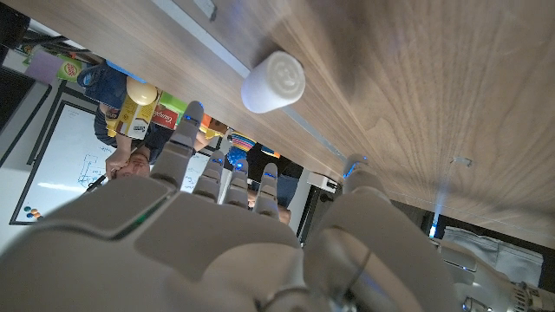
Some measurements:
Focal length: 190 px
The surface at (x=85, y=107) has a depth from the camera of 1.355 metres.
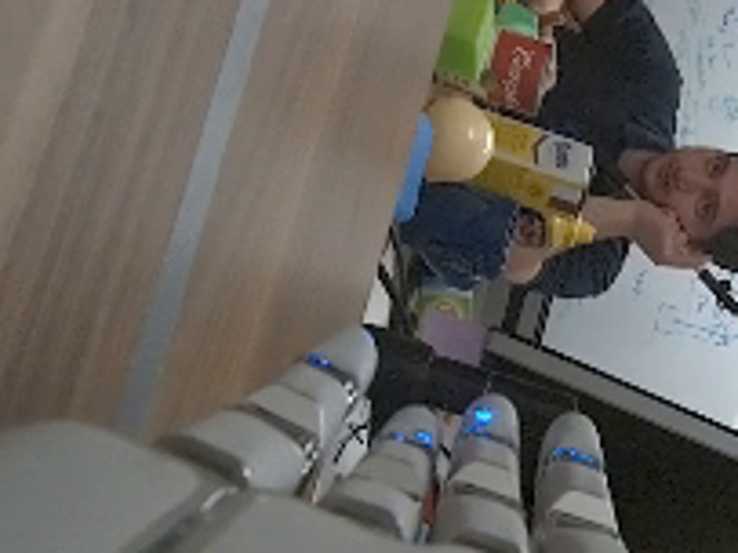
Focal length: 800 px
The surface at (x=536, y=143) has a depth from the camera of 0.888 metres.
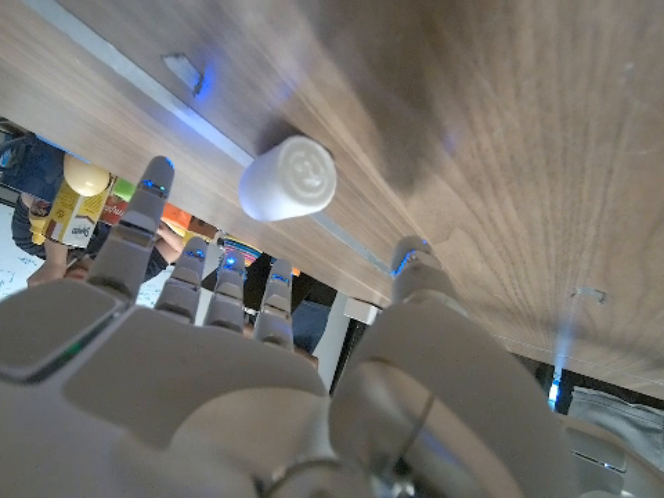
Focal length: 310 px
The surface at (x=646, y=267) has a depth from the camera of 0.165 metres.
